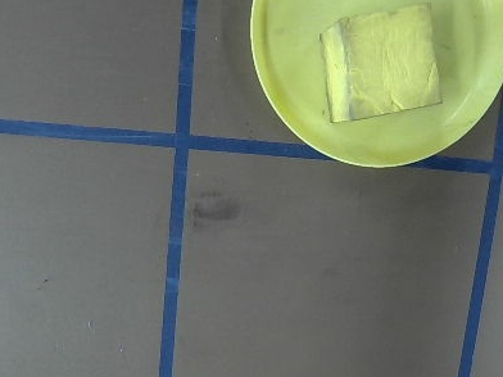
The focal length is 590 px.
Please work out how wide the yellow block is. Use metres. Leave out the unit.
0.072

